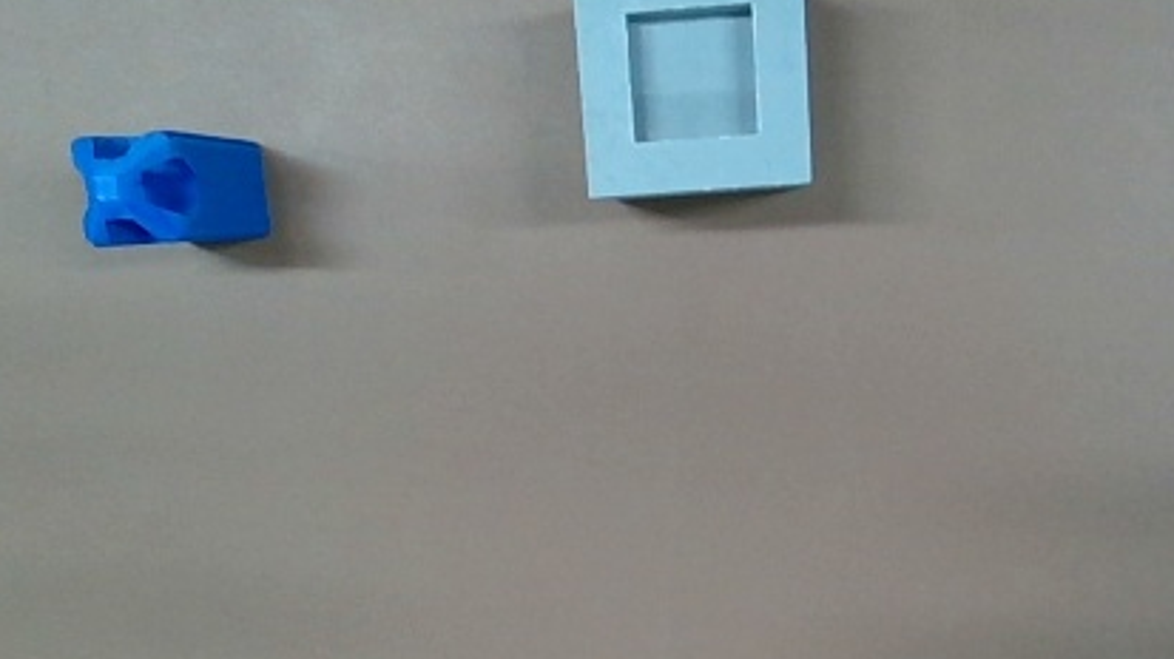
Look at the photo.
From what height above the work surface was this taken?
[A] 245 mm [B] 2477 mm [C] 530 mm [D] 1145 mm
C
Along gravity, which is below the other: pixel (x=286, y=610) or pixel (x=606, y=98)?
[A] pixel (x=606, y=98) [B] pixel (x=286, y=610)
B
